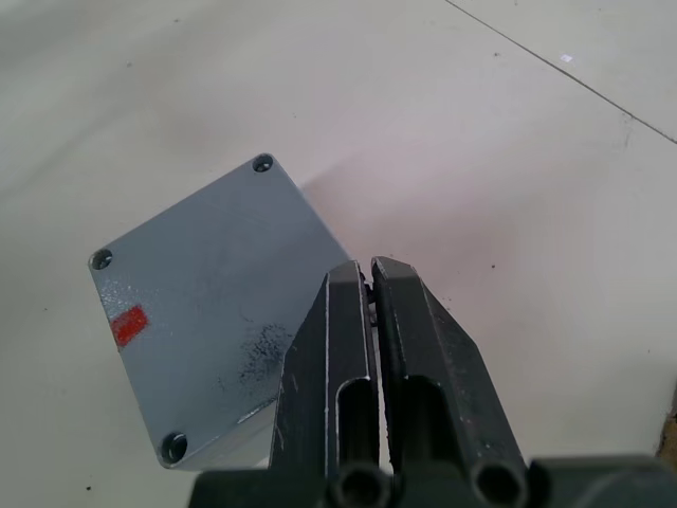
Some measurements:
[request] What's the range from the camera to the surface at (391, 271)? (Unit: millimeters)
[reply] 93 millimeters from the camera.
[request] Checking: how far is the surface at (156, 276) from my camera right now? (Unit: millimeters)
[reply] Estimated at 125 millimeters.
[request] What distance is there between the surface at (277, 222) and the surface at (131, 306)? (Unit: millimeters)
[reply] It comes to 50 millimeters.
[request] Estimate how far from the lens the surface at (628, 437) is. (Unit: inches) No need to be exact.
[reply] Roughly 5 inches from the viewpoint.
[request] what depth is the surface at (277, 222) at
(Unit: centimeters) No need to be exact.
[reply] 13 centimeters or so.
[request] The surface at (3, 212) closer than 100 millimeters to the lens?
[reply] No
